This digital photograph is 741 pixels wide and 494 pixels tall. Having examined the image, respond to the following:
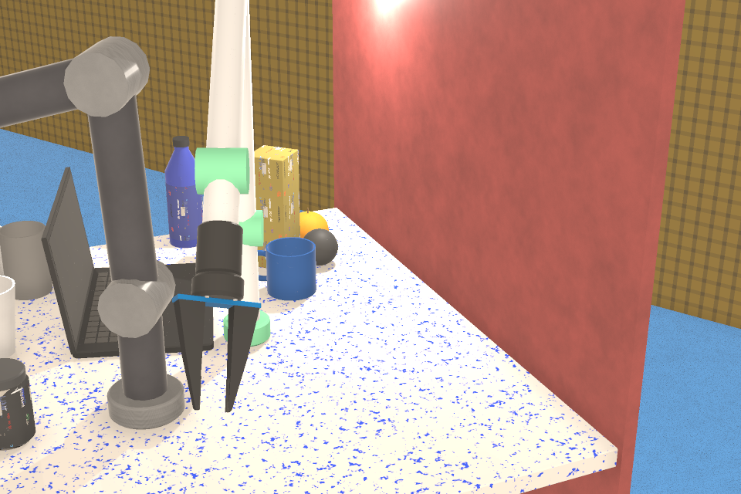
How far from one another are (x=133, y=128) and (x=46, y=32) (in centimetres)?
417.7

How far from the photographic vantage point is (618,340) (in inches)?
57.94

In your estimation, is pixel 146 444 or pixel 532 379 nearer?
pixel 146 444

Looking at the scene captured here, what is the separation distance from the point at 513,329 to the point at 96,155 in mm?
678

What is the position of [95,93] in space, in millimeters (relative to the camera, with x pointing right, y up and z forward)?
(-333, 185, 1374)

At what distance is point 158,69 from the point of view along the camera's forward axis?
4.972 metres

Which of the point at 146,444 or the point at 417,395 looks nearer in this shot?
the point at 146,444

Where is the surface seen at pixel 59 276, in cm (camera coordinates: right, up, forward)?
(-46.4, -4.4, 169.8)

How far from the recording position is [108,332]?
1.787 meters

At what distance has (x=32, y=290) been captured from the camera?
1.917m

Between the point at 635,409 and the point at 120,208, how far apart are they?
2.346ft

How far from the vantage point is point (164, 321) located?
1824mm

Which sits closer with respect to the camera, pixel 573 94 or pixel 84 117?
pixel 573 94

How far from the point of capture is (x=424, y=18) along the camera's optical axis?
1826 millimetres

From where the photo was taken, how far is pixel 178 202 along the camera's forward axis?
6.860 ft

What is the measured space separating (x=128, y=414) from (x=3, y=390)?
168mm

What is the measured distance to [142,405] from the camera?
60.77 inches
